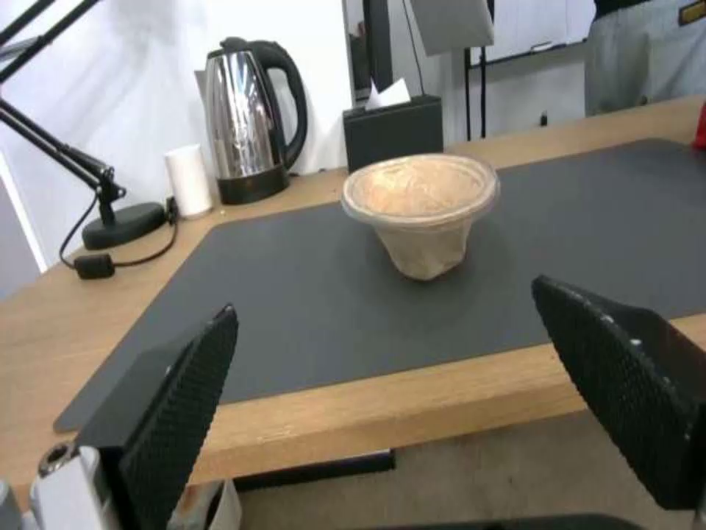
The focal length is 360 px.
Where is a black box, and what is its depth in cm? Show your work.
Position in the image: (386, 133)
Opposite edges: (346, 141), (441, 122)
Apparent span = sqrt((441 - 346)**2 + (141 - 122)**2) = 97 px
True span ~ 19.6 cm
Depth = focal length * true span / apparent span = 360 * 19.6 / 97 = 72.7 cm
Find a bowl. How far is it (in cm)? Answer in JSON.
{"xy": [423, 201], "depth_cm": 43.8}
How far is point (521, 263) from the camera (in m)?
0.347
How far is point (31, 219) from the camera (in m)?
0.887
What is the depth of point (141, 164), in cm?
84.0
